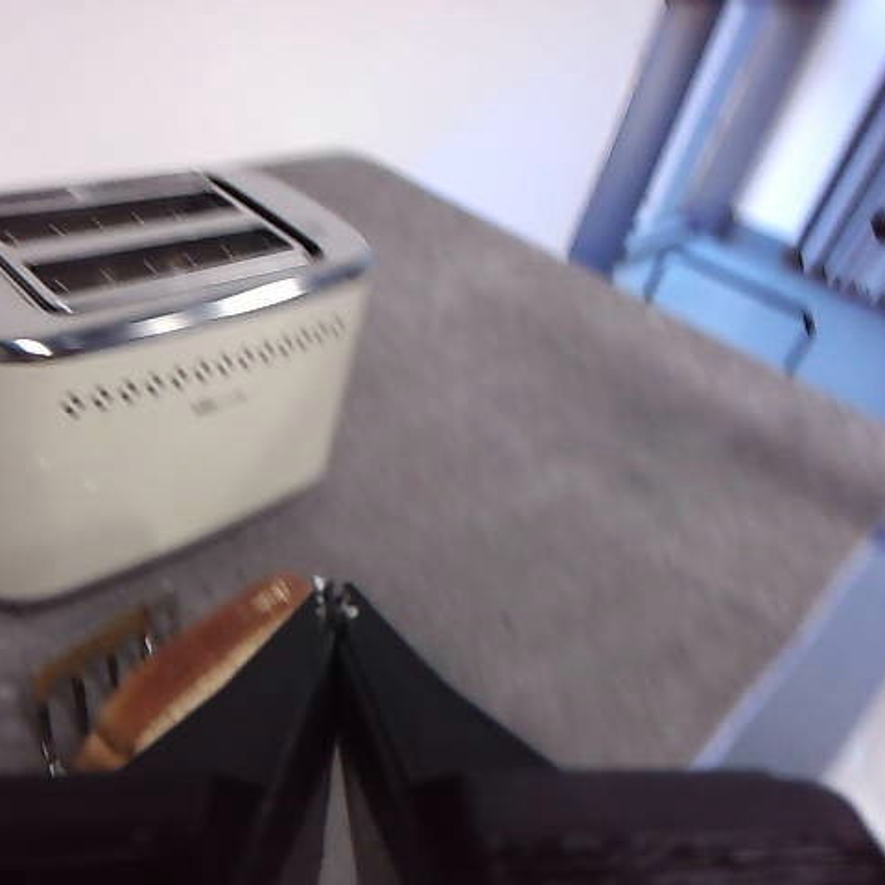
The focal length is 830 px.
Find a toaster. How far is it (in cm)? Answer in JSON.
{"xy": [113, 360], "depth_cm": 36.8}
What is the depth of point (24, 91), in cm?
78.7
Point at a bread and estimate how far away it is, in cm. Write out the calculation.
Position in the image: (170, 683)
Edge pixels: (74, 763), (301, 577)
Apparent size = √((301 - 74)² + (763 - 577)²) = 293 px
Actual size ≈ 10.2 cm
Depth = focal length × actual size / apparent size = 830 × 10.2 / 293 = 28.9 cm
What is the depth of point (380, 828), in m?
0.088
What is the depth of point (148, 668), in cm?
29.2
